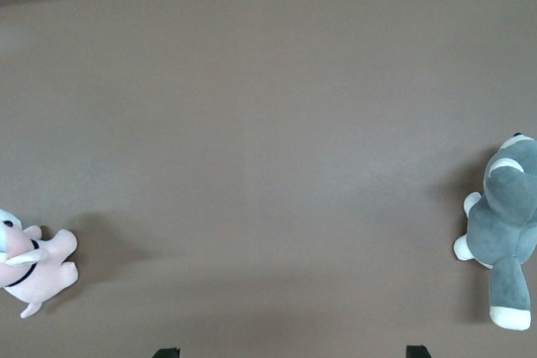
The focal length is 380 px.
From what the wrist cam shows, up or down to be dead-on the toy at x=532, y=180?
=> up
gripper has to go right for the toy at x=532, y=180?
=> yep
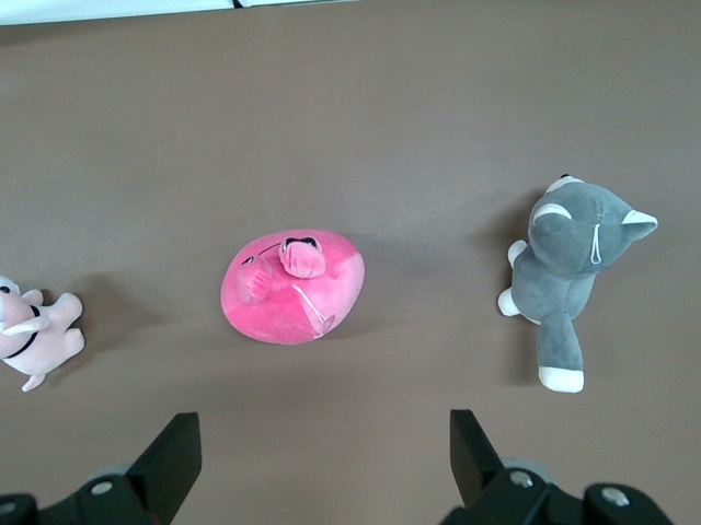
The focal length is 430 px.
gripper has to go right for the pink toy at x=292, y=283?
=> nope
